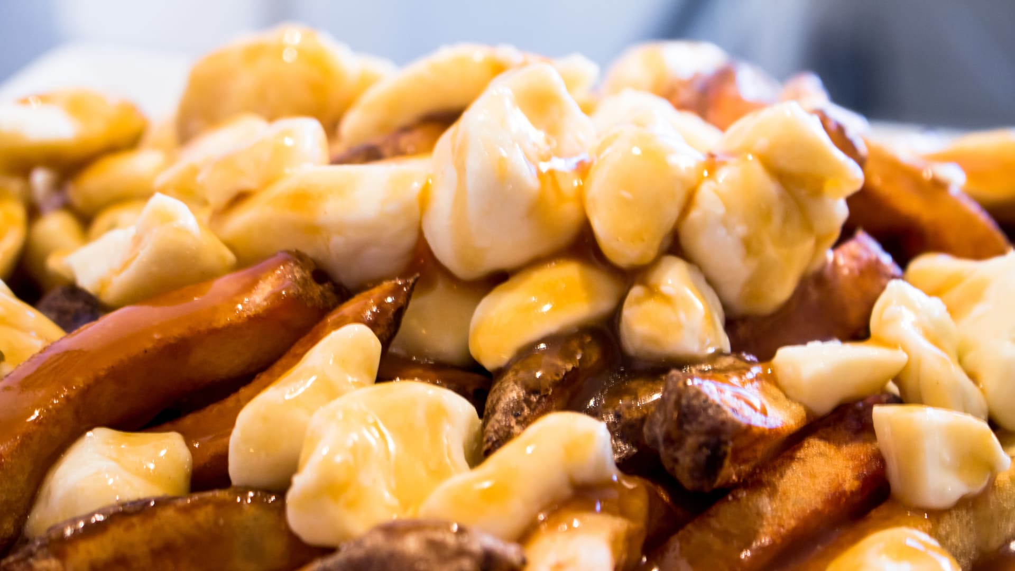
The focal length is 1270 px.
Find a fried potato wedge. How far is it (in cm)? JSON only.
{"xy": [227, 410], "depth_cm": 17.9}
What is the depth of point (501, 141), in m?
0.180
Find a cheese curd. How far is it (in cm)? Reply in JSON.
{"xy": [445, 86], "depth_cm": 22.4}
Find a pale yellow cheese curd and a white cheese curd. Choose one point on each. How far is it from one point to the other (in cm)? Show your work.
Pale yellow cheese curd: at (110, 475), depth: about 16.8 cm
White cheese curd: at (509, 176), depth: about 17.8 cm
Gap in the image plane: about 6.7 cm
Depth gap = 17.8 - 16.8 = 1.0 cm
Straight-line distance = sqrt(gap in the image plane^2 + depth gap^2) = sqrt(6.7^2 + 1.0^2) = 6.8 cm
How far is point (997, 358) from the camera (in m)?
0.184
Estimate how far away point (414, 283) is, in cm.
19.1
